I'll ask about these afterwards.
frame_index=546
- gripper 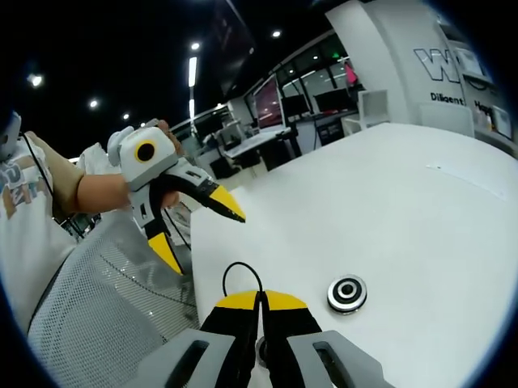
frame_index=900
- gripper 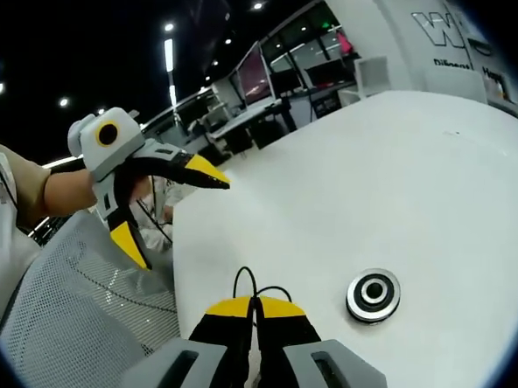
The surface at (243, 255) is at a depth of 21.3 cm.
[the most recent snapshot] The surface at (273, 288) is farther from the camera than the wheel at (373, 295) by 6.4 cm.
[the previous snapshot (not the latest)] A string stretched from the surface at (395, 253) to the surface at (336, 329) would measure 12.0 cm.
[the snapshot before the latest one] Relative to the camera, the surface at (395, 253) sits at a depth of 16.0 cm.
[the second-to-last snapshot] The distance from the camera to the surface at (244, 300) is 8.4 cm.
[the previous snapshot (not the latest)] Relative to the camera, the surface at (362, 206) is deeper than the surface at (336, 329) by 14.2 cm.
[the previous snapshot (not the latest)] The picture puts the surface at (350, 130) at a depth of 163.6 cm.
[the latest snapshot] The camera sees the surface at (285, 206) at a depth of 26.1 cm.
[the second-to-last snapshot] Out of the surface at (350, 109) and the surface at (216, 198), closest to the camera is the surface at (216, 198).
